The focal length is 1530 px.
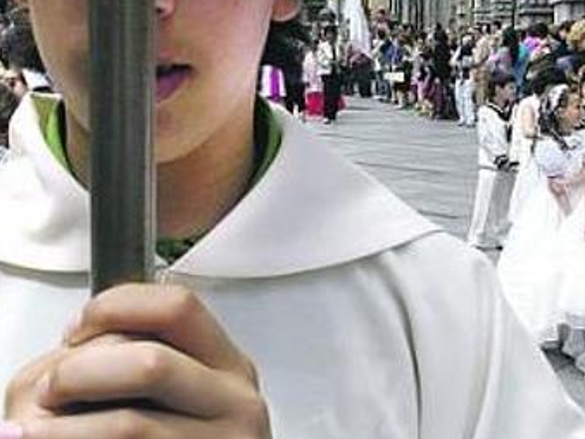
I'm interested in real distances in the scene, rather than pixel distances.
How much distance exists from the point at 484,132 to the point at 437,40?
16627 mm

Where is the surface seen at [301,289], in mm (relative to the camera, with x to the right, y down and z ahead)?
(7, 61, 1337)

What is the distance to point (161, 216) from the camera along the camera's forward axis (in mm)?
1385

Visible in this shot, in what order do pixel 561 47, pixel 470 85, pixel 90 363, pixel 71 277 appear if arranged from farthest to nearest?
pixel 470 85, pixel 561 47, pixel 71 277, pixel 90 363

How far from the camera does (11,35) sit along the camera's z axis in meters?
1.83

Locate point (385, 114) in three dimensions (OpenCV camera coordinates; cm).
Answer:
(172, -194, 2860)

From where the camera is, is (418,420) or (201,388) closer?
(201,388)

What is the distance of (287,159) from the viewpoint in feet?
4.55

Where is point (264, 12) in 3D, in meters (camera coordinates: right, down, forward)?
(-0.02, -0.17, 1.28)

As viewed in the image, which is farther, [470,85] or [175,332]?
[470,85]

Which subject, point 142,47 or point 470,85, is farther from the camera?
point 470,85

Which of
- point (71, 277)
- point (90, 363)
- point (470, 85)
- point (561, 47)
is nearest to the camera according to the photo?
point (90, 363)

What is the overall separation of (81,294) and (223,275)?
126 millimetres

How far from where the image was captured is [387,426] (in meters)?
1.33

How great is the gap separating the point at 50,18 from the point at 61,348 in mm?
345

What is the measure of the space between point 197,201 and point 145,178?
0.52 m

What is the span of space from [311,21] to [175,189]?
0.38 metres

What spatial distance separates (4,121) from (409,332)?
534 cm

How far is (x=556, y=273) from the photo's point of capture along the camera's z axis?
8.70 m

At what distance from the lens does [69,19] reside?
1147 millimetres

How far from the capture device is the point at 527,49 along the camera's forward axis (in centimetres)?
1946

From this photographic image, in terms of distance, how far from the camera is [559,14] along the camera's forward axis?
2506cm

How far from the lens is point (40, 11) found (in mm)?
1177
